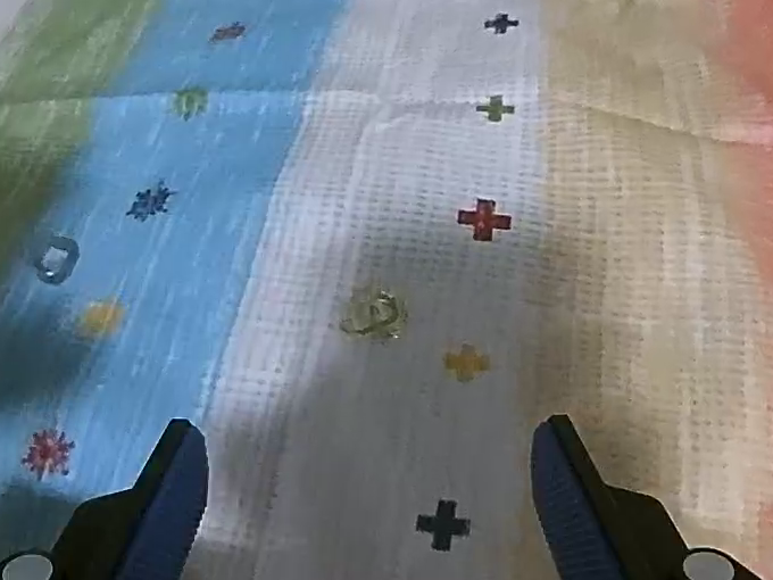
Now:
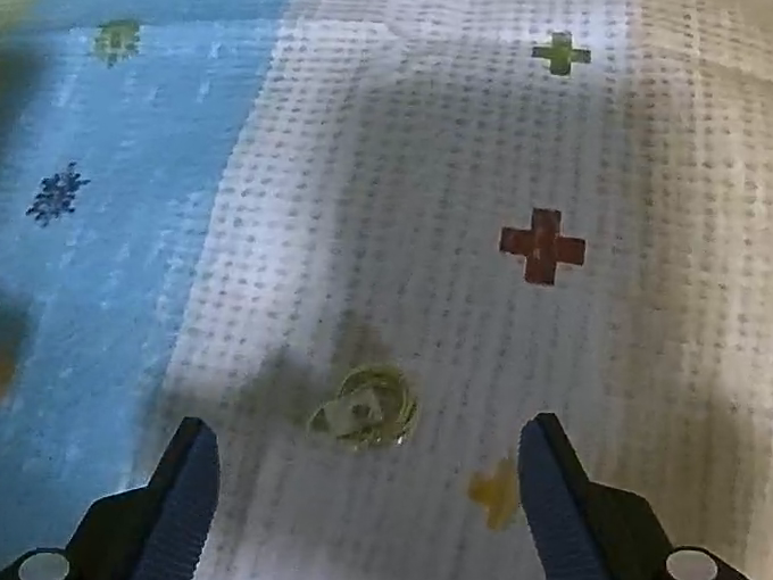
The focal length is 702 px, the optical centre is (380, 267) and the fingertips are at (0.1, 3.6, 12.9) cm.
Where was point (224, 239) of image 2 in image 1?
[278, 222]
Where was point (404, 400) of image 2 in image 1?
[398, 311]
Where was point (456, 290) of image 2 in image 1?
[429, 246]
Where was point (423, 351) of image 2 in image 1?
[408, 283]
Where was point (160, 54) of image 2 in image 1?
[223, 111]
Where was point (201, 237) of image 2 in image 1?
[262, 221]
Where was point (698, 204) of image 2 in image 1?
[584, 194]
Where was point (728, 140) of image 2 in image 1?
[603, 155]
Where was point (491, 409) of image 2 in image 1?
[453, 315]
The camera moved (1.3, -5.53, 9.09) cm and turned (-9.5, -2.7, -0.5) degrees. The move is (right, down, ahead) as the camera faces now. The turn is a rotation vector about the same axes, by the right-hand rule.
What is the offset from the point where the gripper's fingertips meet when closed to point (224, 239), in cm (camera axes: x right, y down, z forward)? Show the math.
In image 1: (278, 222)
Lens distortion: small
Corrected for the turn = (278, 222) rotated by (9.5, 2.7, 0.5) degrees = (310, 103)
Shift in y = 103 - 239 = -136 px
Pixels from centre = 103 - 267 = -164 px
Depth = (focal length * move down - pixels from centre * move ahead) / shift = (702 * (-5.53) - (-164) * 9.09) / (-136) = (-3882.06 - (-1490.76)) / (-136) = -2391.3 / (-136) = 17.6 cm
Right of the camera = (x - centre x) * depth / focal length = (224 - 380) * 17.6 / 702 = -3.9 cm
Down from the camera = (y - centre y) * depth / focal length = (239 - 267) * 17.6 / 702 = -0.7 cm
Offset = (right, down, depth) - fingertips = (-3.9, -0.7, 17.6) - (0.1, 3.6, 12.9) = (-4.0, -4.3, 4.7) cm
Between the fingers? no
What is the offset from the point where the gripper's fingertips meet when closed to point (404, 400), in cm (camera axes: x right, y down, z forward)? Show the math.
In image 1: (398, 311)
Lens distortion: small
Corrected for the turn = (398, 311) rotated by (9.5, 2.7, 0.5) degrees = (431, 195)
Shift in y = 195 - 400 = -205 px
Pixels from centre = 195 - 267 = -72 px
Depth = (focal length * move down - pixels from centre * move ahead) / shift = (702 * (-5.53) - (-72) * 9.09) / (-205) = (-3882.06 - (-654.48)) / (-205) = -3227.58 / (-205) = 15.7 cm
Right of the camera = (x - centre x) * depth / focal length = (404 - 380) * 15.7 / 702 = 0.5 cm
Down from the camera = (y - centre y) * depth / focal length = (400 - 267) * 15.7 / 702 = 3.0 cm
Offset = (right, down, depth) - fingertips = (0.5, 3.0, 15.7) - (0.1, 3.6, 12.9) = (0.4, -0.6, 2.8) cm
Between the fingers? no
